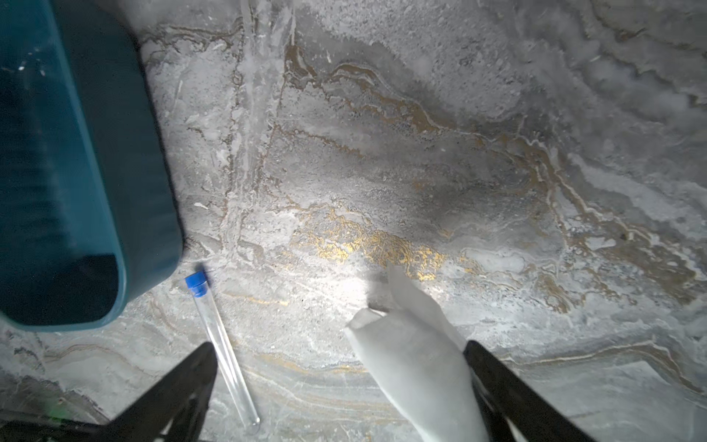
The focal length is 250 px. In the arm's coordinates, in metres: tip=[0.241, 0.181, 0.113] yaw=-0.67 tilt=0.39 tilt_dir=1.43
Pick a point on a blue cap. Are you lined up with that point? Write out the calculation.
Blue cap: at (195, 281)
Spot straight below the gripper: (370, 266)
Gap right in the image ≈ -0.158 m
Gap up in the image ≈ -0.022 m
Image right, in the arm's axes = (cos(yaw), sin(yaw)) = (cos(-0.67), sin(-0.67)) = (0.784, -0.621)
Image up, in the arm's axes = (-sin(yaw), cos(yaw)) = (0.621, 0.784)
Move = gap right · image right + gap up · image up = -0.158 · (0.784, -0.621) + (-0.022) · (0.621, 0.784) = (-0.138, 0.081) m
Target = tip + move = (0.241, 0.181) + (-0.138, 0.081) = (0.103, 0.262) m
Length of the move = √((-0.138)² + 0.081²) = 0.160 m
Lined up (within 0.02 m)? 0.160 ≥ 0.02, so no
